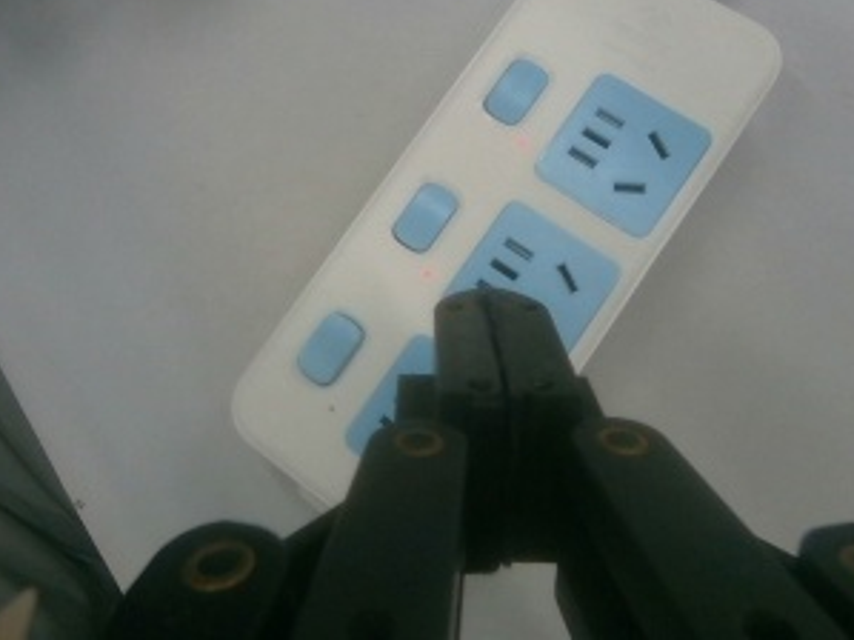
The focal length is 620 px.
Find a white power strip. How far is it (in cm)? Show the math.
Location: (535, 198)
Edges: (398, 161), (612, 318)
Size in the image = sqrt((612 - 398)^2 + (318 - 161)^2) = 265 px
Actual size ≈ 6.9 cm
Depth = focal length * actual size / size in the image = 620 * 6.9 / 265 = 16.1 cm
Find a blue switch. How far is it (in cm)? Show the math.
Location: (332, 347)
Edges: (310, 375), (351, 321)
Size in the image = sqrt((351 - 310)^2 + (375 - 321)^2) = 68 px
Actual size ≈ 1.7 cm
Depth = focal length * actual size / size in the image = 620 * 1.7 / 68 = 15.5 cm
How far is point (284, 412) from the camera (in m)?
0.159
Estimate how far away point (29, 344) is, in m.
0.201
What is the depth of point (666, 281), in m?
0.181
